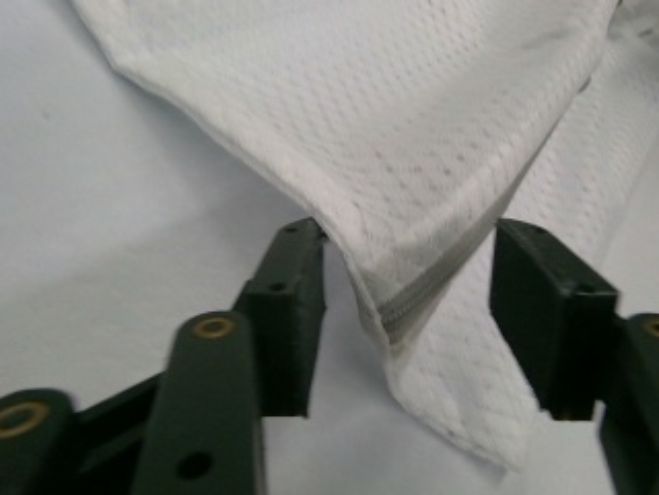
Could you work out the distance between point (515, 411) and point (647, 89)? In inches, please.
8.7
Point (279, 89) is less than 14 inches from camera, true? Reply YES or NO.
YES
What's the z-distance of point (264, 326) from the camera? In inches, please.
2.9
